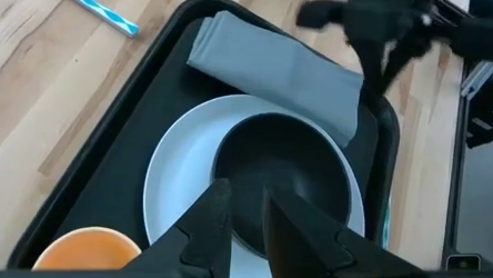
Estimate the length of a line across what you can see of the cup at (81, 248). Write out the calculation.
True span ≈ 6.9 cm
Opposite edges: (44, 249), (137, 247)
Apparent span = sqrt((137 - 44)^2 + (249 - 247)^2) = 93 px
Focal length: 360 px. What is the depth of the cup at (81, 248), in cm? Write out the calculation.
Distance from the camera = focal length * true span / apparent span = 360 * 6.9 / 93 = 26.7 cm
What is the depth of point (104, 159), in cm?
39.0
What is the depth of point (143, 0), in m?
0.487
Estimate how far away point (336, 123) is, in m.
0.480
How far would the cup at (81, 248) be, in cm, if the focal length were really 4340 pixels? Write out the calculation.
Distance from the camera = focal length * true span / apparent span = 4340 * 6.9 / 93 = 322.0 cm
